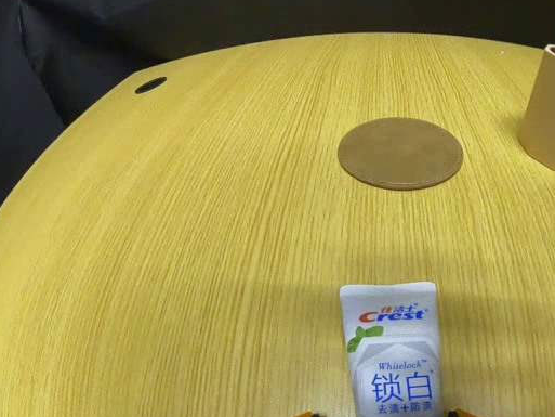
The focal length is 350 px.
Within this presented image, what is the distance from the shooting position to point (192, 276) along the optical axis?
20.1 cm

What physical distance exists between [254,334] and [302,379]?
0.119 ft

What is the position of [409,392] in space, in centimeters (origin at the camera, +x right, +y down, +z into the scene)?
(4.5, 7.5, 10.1)

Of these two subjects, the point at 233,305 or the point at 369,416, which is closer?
the point at 369,416

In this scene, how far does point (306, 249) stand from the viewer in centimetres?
19.3

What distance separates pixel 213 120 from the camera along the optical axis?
341 millimetres

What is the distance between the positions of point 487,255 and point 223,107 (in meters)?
0.305

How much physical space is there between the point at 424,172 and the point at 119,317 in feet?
0.731

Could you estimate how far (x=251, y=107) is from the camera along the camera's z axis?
342 mm

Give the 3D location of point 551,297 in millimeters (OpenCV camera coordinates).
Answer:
(137, 46, 130)

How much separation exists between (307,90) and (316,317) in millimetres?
274

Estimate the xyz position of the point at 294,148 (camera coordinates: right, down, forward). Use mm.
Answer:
(11, -52, 267)

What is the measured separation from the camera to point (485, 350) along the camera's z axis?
0.122 metres

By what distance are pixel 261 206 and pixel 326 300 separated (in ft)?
0.291

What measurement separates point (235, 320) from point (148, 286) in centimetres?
7.0

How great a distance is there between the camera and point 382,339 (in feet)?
0.384

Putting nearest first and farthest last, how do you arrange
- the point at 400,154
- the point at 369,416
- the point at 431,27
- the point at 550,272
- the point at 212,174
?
the point at 369,416, the point at 550,272, the point at 400,154, the point at 212,174, the point at 431,27

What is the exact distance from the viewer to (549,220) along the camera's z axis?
0.165 meters

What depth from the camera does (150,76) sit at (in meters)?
0.559

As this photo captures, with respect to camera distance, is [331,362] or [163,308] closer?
[331,362]

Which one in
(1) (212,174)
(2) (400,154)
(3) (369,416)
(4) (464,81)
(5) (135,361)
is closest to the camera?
(3) (369,416)

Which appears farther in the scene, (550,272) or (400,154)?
(400,154)

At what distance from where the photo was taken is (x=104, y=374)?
16.9cm
